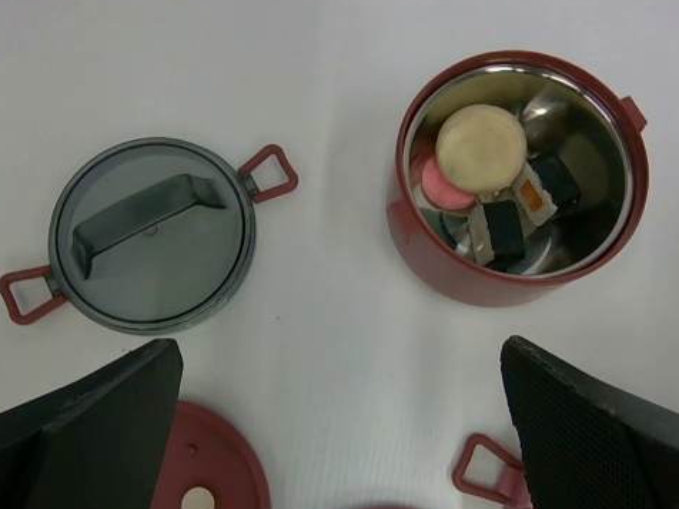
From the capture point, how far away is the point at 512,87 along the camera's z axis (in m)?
0.354

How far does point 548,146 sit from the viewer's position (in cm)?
37.6

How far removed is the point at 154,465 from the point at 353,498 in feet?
0.835

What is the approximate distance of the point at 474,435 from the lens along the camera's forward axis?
14.31 inches

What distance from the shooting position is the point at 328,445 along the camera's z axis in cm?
36.2

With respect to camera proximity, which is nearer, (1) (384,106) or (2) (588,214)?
(2) (588,214)

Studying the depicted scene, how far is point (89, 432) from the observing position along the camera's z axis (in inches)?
3.79

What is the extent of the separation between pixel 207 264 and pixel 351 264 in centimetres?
10.0

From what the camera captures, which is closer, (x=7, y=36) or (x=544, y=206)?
(x=544, y=206)

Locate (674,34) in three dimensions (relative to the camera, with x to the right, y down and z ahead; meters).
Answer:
(0.271, -0.177, 0.458)

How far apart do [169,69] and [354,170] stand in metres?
0.168

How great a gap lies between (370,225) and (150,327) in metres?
0.168

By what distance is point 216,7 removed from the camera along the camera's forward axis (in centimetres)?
45.7

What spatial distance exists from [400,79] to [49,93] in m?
0.273

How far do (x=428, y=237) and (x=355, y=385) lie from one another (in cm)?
12.5

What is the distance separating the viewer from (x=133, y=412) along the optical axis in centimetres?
11.6

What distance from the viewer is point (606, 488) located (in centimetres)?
8.9

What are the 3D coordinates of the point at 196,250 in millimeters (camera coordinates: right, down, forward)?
(-99, -3, 385)

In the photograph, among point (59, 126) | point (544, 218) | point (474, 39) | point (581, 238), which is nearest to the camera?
point (581, 238)

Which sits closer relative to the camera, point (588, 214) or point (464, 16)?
point (588, 214)

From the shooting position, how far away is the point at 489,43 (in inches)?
17.80

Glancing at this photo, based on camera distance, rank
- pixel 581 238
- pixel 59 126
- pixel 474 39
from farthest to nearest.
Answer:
pixel 474 39
pixel 59 126
pixel 581 238

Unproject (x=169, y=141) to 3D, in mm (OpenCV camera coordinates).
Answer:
(-124, -82, 406)
